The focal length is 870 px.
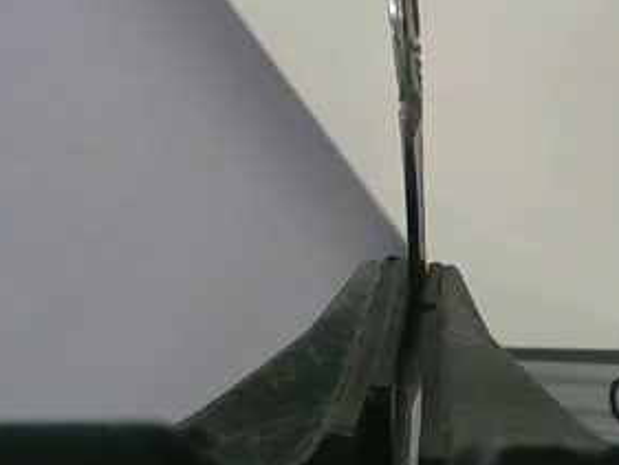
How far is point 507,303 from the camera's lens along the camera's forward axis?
21.81 inches

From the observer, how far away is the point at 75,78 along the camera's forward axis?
57.2 cm

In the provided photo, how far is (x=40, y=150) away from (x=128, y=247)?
8.0cm

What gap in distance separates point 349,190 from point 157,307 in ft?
0.526

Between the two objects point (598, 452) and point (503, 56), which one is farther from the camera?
point (503, 56)

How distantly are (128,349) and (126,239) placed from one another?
0.228 feet

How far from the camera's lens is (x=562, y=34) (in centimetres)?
36.4

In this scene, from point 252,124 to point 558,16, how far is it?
0.973ft

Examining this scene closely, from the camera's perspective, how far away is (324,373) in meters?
0.095

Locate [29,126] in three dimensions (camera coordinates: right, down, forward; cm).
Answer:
(-17.0, -6.6, 56.0)

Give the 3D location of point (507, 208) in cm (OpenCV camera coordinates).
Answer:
(11.3, -1.4, 48.2)

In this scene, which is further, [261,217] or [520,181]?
[261,217]

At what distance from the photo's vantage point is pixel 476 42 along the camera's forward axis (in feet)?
1.344

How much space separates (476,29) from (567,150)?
74 mm

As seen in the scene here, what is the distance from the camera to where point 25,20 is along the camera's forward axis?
1.847ft

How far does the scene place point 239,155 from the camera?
0.611 meters

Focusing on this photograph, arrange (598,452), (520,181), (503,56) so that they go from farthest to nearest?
(520,181) → (503,56) → (598,452)

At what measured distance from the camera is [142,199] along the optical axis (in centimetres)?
58.3

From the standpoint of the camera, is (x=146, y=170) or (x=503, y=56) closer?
(x=503, y=56)

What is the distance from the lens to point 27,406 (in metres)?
0.546

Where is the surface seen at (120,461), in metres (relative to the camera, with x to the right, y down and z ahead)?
(-0.007, 0.009, 0.036)

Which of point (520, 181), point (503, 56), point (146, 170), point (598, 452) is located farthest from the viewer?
point (146, 170)

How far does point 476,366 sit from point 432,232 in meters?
0.476
